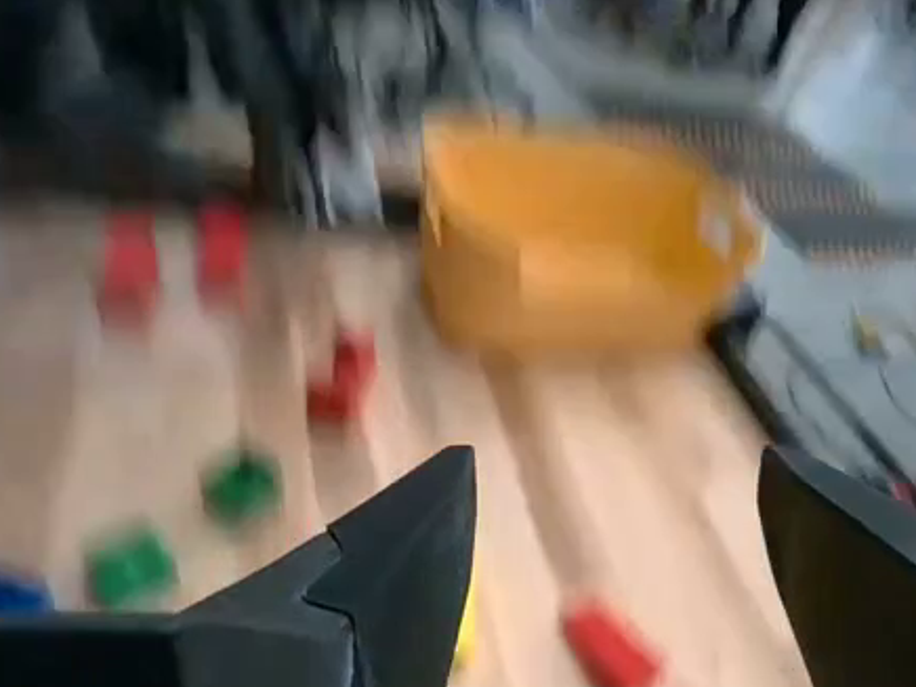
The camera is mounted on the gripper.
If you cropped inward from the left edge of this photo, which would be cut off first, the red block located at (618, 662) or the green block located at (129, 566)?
The green block.
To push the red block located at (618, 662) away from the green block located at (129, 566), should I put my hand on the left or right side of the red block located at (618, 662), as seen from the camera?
Left.
